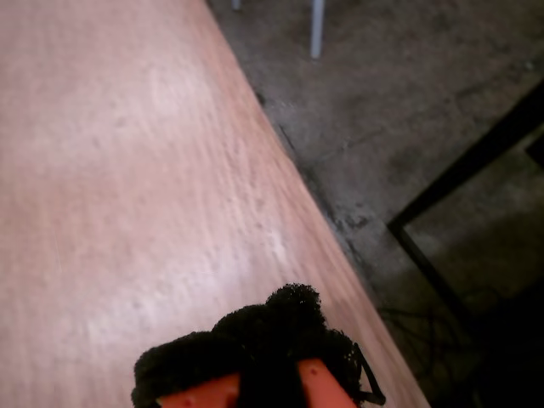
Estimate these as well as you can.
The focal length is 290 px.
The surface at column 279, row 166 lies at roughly 14.5 cm from the camera.
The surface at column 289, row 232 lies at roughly 13.4 cm from the camera.
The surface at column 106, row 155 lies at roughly 16.4 cm from the camera.
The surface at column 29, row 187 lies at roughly 16.5 cm from the camera.
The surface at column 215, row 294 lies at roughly 13.0 cm from the camera.
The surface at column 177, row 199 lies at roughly 14.8 cm from the camera.
